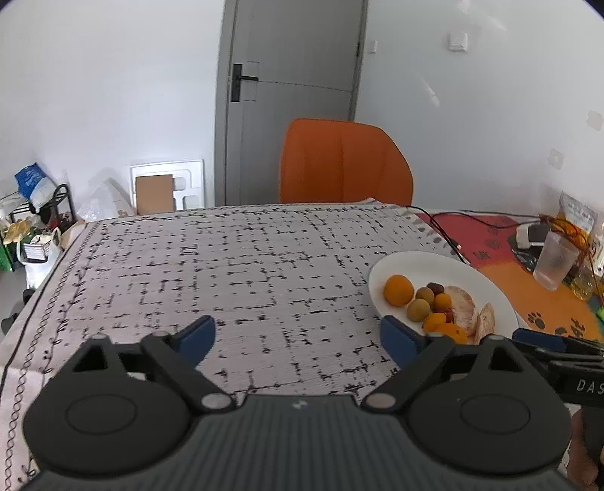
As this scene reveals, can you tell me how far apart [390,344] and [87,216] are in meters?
1.705

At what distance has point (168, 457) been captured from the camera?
3.8 centimetres

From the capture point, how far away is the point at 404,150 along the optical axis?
50.19 inches

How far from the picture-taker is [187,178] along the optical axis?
1560mm

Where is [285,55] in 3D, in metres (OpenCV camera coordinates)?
(-0.084, -1.155, 1.353)

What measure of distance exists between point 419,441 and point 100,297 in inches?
14.24

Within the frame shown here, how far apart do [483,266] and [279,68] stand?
1.522 meters

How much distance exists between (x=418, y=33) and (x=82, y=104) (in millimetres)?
1869

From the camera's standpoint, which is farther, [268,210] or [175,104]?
[175,104]

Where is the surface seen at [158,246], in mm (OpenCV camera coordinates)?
(-215, -9, 388)

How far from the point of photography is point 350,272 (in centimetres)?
38.1

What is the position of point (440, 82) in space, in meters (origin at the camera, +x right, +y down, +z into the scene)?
(0.611, -0.737, 0.946)

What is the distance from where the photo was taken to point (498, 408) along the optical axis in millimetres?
47

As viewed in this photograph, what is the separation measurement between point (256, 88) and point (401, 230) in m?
1.358

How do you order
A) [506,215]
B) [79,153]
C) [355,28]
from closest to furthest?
[506,215] → [79,153] → [355,28]

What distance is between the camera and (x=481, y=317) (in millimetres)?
268

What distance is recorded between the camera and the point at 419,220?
0.548 m

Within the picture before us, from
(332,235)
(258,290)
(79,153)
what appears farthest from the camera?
(79,153)

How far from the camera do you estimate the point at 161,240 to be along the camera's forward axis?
402 millimetres

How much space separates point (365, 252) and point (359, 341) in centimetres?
18.3

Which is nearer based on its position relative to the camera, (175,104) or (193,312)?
(193,312)

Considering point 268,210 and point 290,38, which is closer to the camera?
point 268,210

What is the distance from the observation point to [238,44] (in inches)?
48.90
